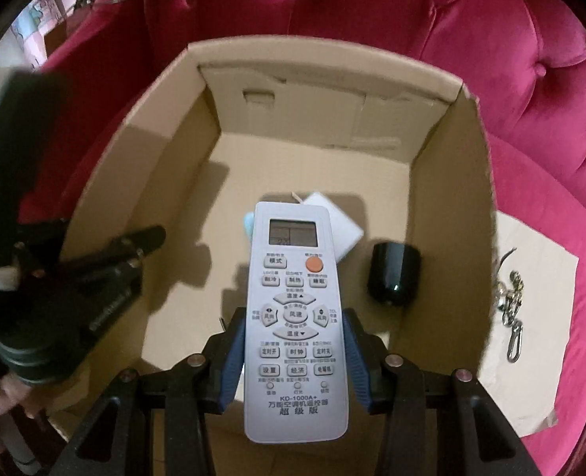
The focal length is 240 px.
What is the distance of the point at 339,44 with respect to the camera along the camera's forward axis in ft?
0.412

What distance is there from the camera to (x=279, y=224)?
0.437 ft

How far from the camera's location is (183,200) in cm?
21.3

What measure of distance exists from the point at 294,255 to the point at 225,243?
10.0 centimetres

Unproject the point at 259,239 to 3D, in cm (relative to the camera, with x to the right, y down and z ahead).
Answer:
(-1.8, 0.1, 12.8)

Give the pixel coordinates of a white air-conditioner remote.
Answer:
[296,316]

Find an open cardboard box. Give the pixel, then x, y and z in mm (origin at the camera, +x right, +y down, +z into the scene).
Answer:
(474,222), at (94, -9, 100)

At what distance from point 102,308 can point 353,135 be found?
0.228m

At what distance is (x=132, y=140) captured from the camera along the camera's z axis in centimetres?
12.6

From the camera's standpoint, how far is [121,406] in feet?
0.145

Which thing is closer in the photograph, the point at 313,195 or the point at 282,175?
the point at 313,195

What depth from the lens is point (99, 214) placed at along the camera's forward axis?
0.114 meters

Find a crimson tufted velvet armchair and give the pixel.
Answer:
(537, 76)

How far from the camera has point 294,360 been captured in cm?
9.7

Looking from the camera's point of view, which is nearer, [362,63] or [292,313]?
[292,313]

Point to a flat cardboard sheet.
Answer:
(528,332)

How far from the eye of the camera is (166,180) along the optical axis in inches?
6.92

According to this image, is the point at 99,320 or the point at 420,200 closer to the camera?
the point at 99,320

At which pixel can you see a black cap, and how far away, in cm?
(393,274), 15.7 cm

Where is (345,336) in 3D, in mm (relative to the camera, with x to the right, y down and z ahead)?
(24, 45, 103)

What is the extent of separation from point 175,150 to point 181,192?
4.4 centimetres

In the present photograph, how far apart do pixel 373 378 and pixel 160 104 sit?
0.203 metres
